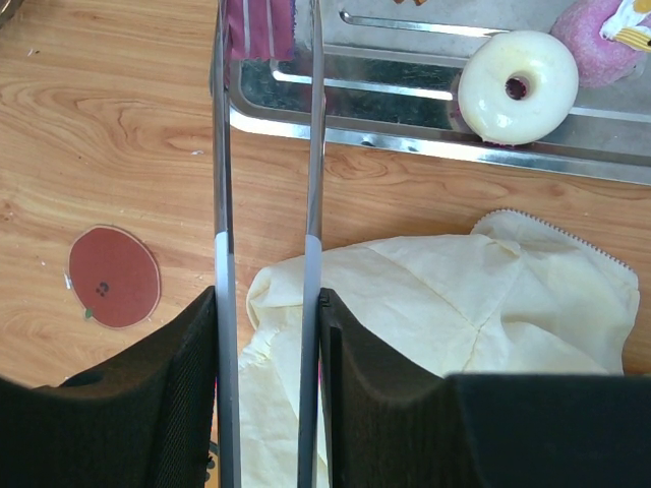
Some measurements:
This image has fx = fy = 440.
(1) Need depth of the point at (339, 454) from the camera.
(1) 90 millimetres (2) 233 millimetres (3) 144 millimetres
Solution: (1) 90 millimetres
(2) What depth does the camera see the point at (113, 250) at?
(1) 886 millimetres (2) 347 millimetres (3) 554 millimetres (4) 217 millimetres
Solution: (2) 347 millimetres
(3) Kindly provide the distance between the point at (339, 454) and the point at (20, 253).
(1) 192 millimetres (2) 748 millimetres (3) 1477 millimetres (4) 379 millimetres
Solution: (4) 379 millimetres
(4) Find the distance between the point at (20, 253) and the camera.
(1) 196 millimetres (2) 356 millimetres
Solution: (2) 356 millimetres
